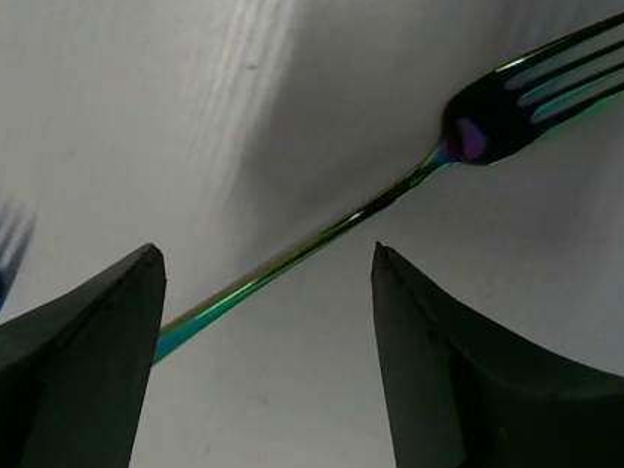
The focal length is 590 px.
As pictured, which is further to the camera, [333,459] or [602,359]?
[333,459]

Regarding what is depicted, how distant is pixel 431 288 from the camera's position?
0.383 feet

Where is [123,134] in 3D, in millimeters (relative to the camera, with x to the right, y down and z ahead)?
(-59, -31, 181)

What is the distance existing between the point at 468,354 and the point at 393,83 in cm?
9.7

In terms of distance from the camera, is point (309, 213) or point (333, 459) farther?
point (333, 459)

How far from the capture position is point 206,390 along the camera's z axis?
0.227 metres

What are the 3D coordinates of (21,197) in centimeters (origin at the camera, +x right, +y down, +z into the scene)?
(-10.0, -1.3, 19.9)

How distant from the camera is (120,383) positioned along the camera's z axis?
0.111 metres

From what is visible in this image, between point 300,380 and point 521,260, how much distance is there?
8.9 centimetres

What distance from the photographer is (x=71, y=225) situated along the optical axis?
20.1 cm

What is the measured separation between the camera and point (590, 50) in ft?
0.486

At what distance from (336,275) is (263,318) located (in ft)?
0.107

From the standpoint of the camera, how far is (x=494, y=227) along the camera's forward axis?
0.176 meters

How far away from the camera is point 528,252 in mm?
179

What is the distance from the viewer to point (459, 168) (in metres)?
0.169

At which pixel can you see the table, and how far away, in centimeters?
(41, 9), 16.6 centimeters

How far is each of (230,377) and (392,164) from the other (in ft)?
0.341

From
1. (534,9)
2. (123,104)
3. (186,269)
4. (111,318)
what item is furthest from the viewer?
(186,269)
